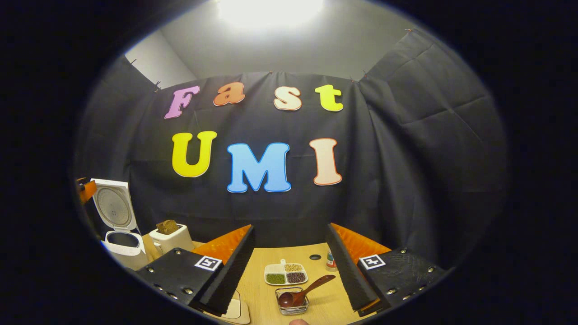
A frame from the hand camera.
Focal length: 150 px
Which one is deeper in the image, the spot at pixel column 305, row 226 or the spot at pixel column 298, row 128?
The spot at pixel column 298, row 128.
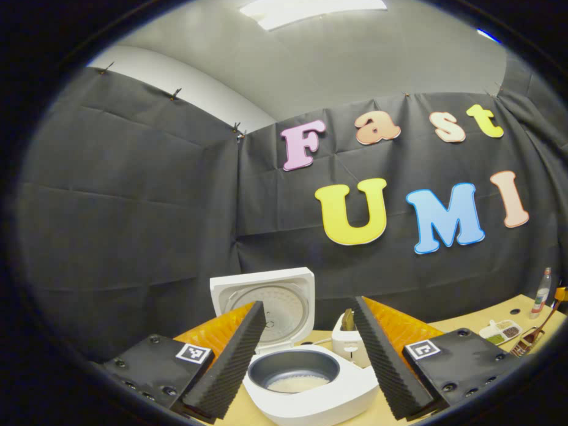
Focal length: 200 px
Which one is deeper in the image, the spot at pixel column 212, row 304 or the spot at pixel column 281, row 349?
The spot at pixel column 212, row 304.
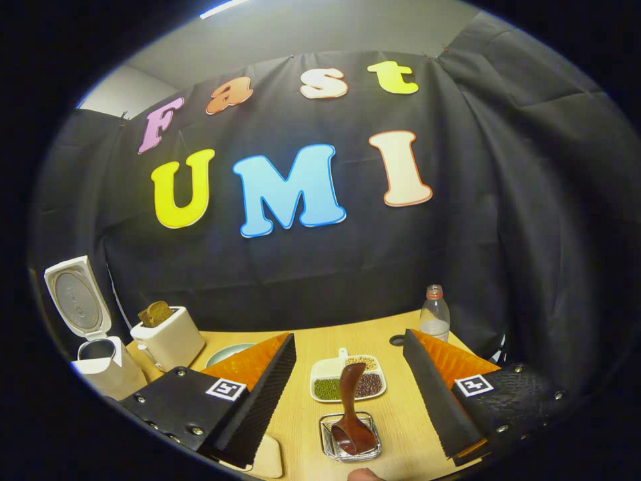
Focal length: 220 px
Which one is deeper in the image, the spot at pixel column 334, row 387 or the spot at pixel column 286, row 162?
The spot at pixel column 286, row 162.
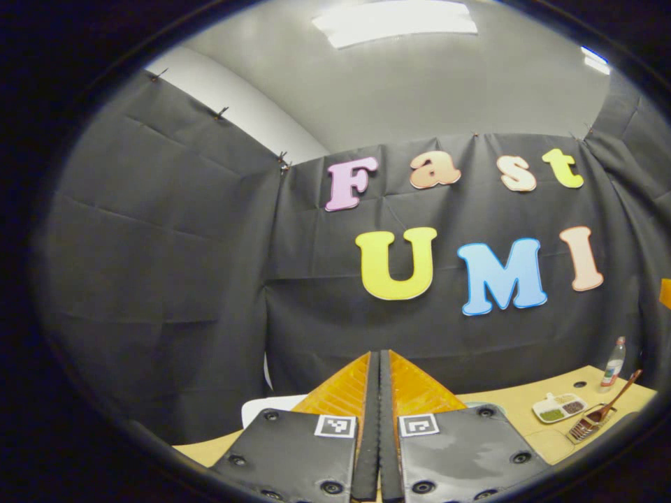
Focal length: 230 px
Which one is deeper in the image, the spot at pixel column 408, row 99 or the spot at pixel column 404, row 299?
The spot at pixel column 408, row 99.
